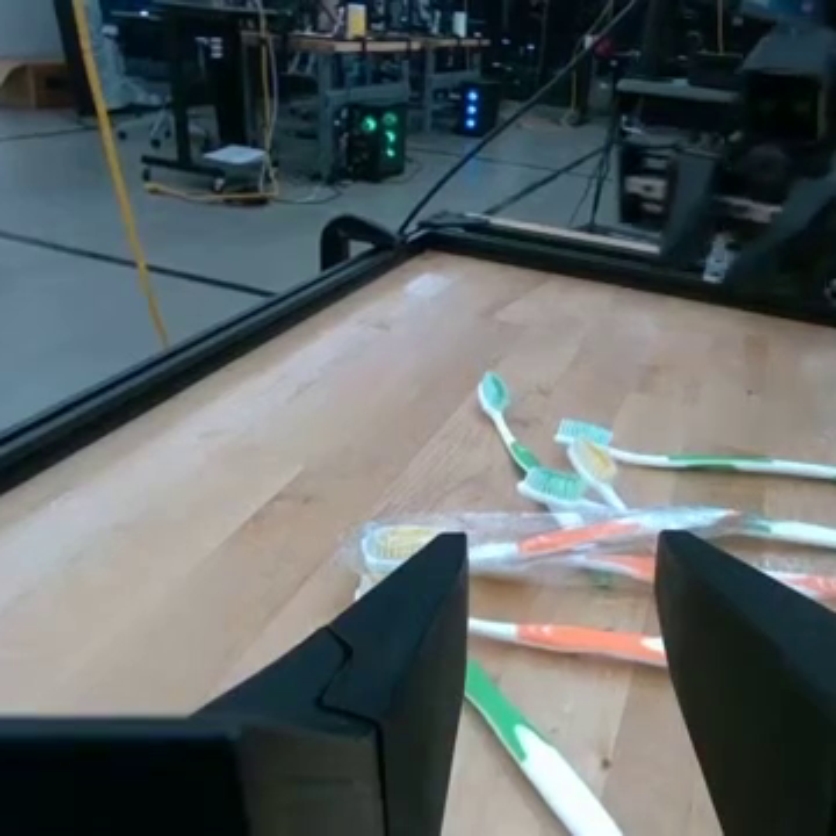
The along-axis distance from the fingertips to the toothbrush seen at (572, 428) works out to 12.3 in.
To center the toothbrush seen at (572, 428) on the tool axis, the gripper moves 1.5 in right and 3.7 in down.
